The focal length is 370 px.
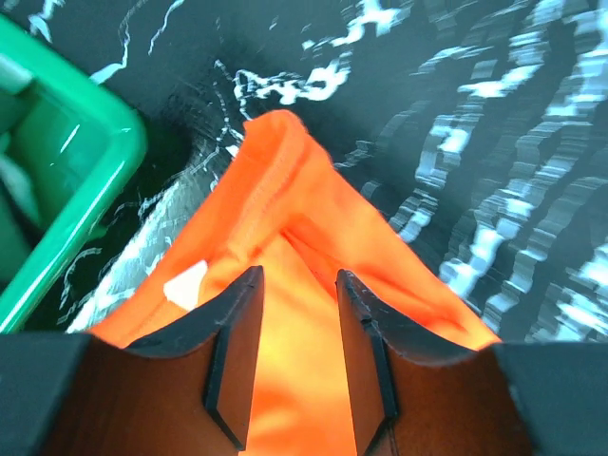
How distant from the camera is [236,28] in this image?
207mm

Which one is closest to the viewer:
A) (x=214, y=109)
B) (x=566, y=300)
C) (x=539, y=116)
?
(x=214, y=109)

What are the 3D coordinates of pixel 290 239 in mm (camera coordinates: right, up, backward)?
(-9, -5, -217)

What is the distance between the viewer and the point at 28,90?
18.8 cm

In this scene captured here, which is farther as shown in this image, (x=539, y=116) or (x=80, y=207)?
(x=539, y=116)

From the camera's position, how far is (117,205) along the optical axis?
0.209 m

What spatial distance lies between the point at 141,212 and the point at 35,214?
50mm

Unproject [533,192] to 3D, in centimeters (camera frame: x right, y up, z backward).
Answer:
(15.5, 2.7, -25.0)

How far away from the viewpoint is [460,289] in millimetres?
251

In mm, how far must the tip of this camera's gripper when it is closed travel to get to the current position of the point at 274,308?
82

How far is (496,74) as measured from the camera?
235mm

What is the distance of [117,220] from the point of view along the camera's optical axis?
0.210 meters

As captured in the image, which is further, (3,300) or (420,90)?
(420,90)

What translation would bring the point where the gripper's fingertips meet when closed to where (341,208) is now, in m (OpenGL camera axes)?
(0.023, 0.033, -0.069)

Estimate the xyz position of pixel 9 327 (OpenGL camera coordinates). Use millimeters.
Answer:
(-121, -39, -150)

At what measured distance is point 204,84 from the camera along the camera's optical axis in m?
0.208

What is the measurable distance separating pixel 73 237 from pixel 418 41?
0.215 metres

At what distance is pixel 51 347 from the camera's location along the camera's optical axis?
34 mm

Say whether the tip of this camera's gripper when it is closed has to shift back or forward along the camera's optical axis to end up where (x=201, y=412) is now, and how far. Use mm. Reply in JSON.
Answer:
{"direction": "back", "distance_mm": 84}

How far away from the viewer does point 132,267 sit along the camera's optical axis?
21.5 centimetres

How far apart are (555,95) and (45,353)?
0.986ft

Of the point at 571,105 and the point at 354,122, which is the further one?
the point at 571,105

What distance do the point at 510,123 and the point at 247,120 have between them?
17.0 centimetres

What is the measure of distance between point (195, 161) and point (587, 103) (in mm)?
261

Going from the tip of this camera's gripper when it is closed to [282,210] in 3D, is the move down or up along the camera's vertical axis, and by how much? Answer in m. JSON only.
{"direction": "up", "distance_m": 0.031}

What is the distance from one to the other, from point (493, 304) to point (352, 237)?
0.385 ft

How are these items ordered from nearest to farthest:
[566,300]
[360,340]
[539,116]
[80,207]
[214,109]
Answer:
[360,340] → [80,207] → [214,109] → [539,116] → [566,300]
